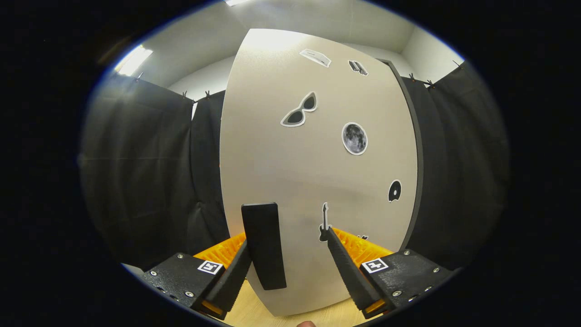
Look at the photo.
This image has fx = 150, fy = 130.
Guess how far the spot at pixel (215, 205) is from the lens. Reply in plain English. The depth of the spot at pixel (215, 205) is 0.825 metres.
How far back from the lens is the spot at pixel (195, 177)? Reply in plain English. Along the camera's viewing axis, the spot at pixel (195, 177) is 0.833 metres out.
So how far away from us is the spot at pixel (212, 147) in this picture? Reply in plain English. The range from the camera to the spot at pixel (212, 147) is 0.836 metres.
